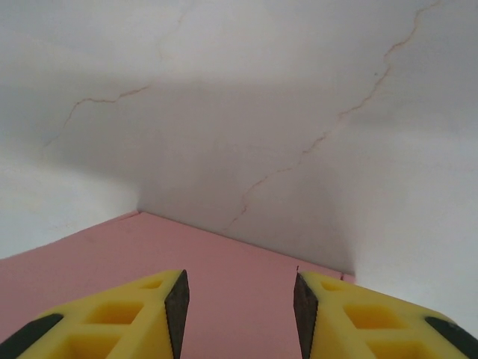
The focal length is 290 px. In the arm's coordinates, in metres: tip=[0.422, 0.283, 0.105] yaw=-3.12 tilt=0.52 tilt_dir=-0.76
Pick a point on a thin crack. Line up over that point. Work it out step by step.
Thin crack: pixel (244, 198)
Going straight down, the gripper lands at: (296, 221)
Offset right in the picture ≈ -0.033 m
Offset up in the picture ≈ 0.012 m
Picture right, in the arm's axes = (cos(yaw), sin(yaw)) = (cos(-3.12), sin(-3.12)) = (-1.000, -0.022)
Picture up, in the arm's axes = (-sin(yaw), cos(yaw)) = (0.022, -1.000)
Move = offset right · picture right + offset up · picture up = -0.033 · (-1.000, -0.022) + 0.012 · (0.022, -1.000) = (0.033, -0.011) m
Target = tip + move = (0.422, 0.283) + (0.033, -0.011) = (0.455, 0.272) m
Length of the move = √(0.033² + (-0.011)²) = 0.035 m
Lined up before moving (within 0.02 m)? 0.035 ≥ 0.02, so no
